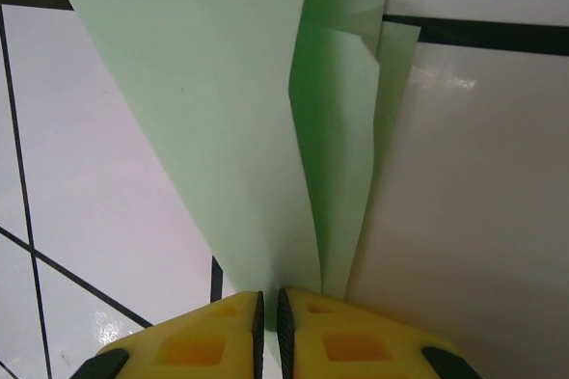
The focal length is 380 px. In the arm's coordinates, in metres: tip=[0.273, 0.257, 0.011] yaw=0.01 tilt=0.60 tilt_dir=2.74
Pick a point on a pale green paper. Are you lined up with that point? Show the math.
Pale green paper: pixel (190, 15)
Where the gripper would land if it went straight down: (274, 309)
Error right in the picture ≈ -0.020 m
Error up in the picture ≈ 0.069 m
Picture right, in the arm's axes = (cos(yaw), sin(yaw)) = (cos(0.01), sin(0.01)) = (1.000, 0.010)
Picture up, in the arm's axes = (-sin(yaw), cos(yaw)) = (-0.010, 1.000)
Move = error right × picture right + error up × picture up = -0.020 × (1.000, 0.010) + 0.069 × (-0.010, 1.000) = (-0.021, 0.069) m
Target = tip + move = (0.273, 0.257) + (-0.021, 0.069) = (0.252, 0.326) m
Distance to move = √((-0.021)² + 0.069²) = 0.072 m
Lined up (within 0.02 m)? 0.072 ≥ 0.02, so no
